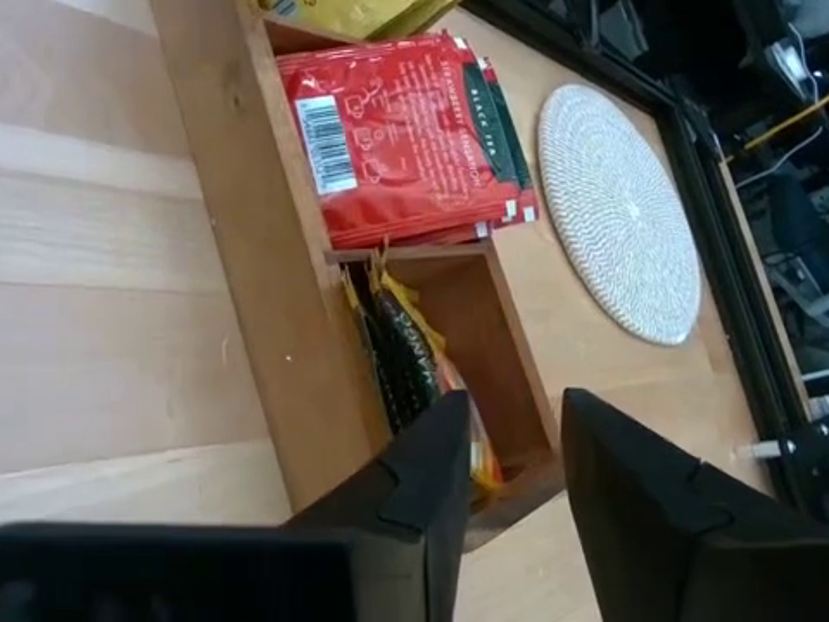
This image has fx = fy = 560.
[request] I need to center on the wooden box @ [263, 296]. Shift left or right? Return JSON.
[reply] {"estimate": "left"}
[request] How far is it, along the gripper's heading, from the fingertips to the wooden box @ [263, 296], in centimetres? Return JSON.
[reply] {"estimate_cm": 6.7}
